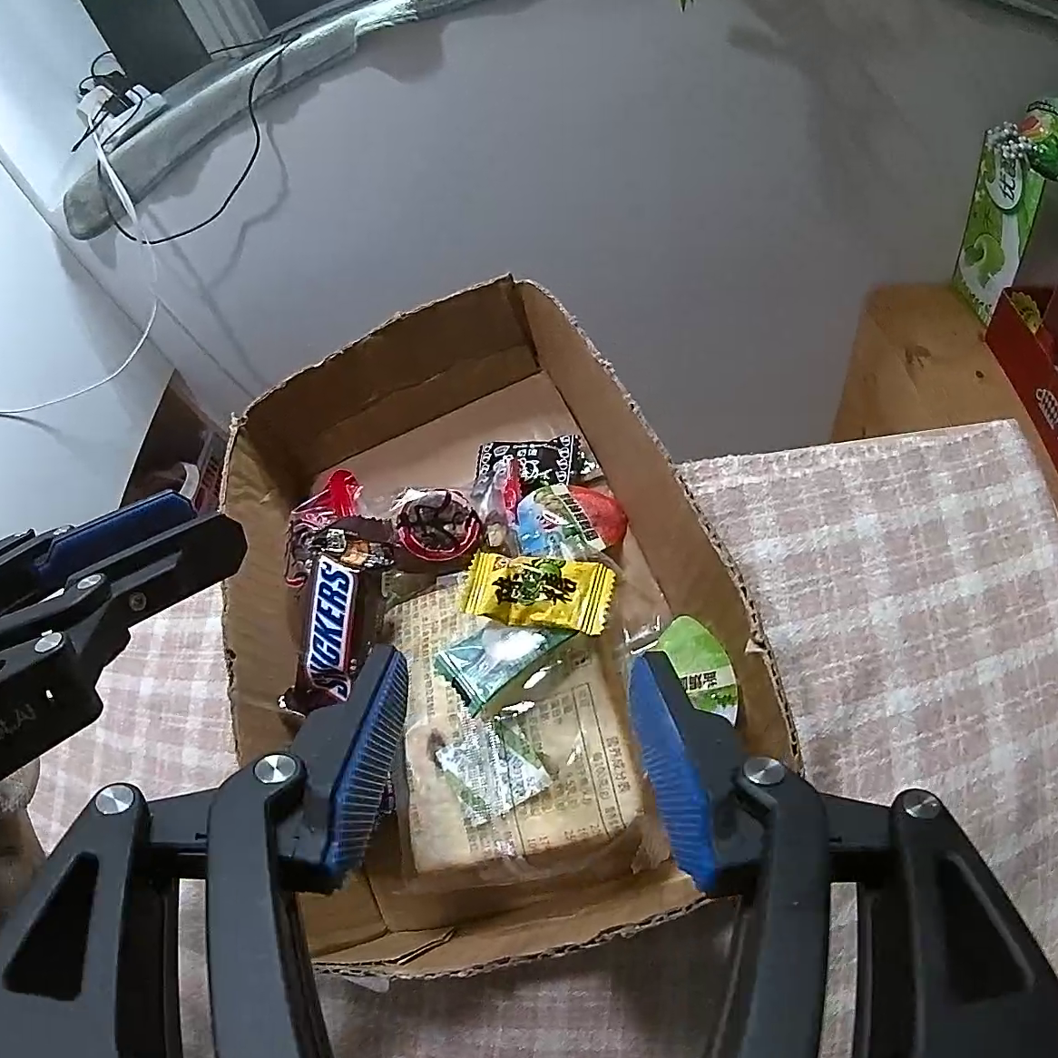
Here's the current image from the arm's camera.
Input: Someone behind the camera is looking at the green-lidded jelly cup. Which way should they turn their head to see the small green sachet at (501, 657), right or left?
Output: Left
Input: In a horizontally flipped copy of this photo, which side would the yellow candy packet at (540, 591) be on compared with the green-lidded jelly cup, right or left?
Output: Right
Input: Suppose the small green sachet at (501, 657) were placed in the black patterned sachet at (532, 458)'s spot. Would it appear smaller in the camera image than it does now?
Output: Yes
Input: Dragging both straight at the camera, does the black patterned sachet at (532, 458) reach it before the green-lidded jelly cup?
Output: No
